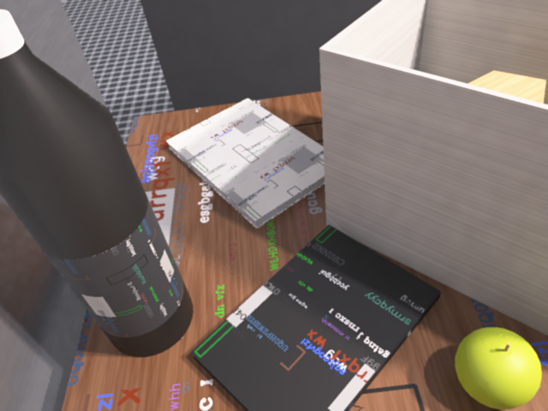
* **less depth (the point at x=25, y=122 vs the book at x=253, y=160):** the point at x=25, y=122
* **farther from camera (the point at x=79, y=208 vs the point at x=211, y=186):** the point at x=211, y=186
* **viewer distance to the point at x=213, y=229:** 549 millimetres
